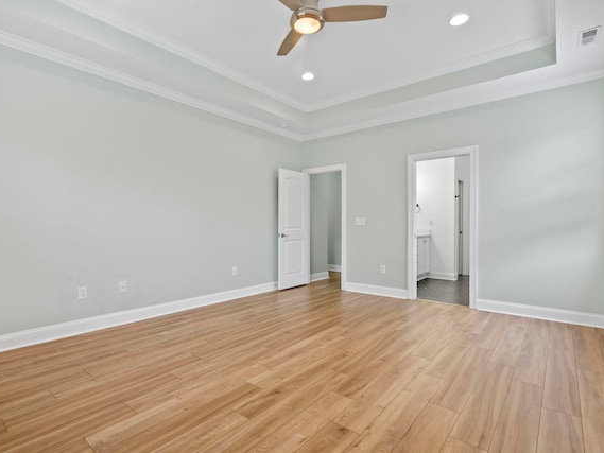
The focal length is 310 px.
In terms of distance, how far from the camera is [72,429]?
166 centimetres

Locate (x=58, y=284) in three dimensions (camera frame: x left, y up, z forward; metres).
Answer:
(2.43, -0.58, 2.97)

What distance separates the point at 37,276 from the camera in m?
2.84

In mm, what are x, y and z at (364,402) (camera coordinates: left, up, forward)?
(-394, -1117, 1953)

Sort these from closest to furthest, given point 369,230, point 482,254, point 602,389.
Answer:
point 602,389 → point 482,254 → point 369,230

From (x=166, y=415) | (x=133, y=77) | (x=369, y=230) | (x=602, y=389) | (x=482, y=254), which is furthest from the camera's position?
(x=369, y=230)

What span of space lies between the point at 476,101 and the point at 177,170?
402cm

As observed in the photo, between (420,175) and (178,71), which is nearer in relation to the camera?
(178,71)

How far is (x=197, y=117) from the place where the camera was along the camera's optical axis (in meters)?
4.21

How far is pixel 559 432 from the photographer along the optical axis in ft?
5.59

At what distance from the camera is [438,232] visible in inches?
264

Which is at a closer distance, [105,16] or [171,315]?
[105,16]

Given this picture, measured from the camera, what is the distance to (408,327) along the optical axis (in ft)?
11.2

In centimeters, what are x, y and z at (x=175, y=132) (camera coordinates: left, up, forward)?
(166, 124, 395)

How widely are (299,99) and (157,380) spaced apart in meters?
4.26

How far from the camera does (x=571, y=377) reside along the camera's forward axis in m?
2.32

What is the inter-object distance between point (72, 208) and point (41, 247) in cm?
46

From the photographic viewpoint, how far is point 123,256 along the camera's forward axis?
3.45 meters

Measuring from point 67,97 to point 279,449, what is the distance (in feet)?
12.0

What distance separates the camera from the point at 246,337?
10.0 ft

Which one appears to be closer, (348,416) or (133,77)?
(348,416)

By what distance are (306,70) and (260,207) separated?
2209mm

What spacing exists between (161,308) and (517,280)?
14.5ft
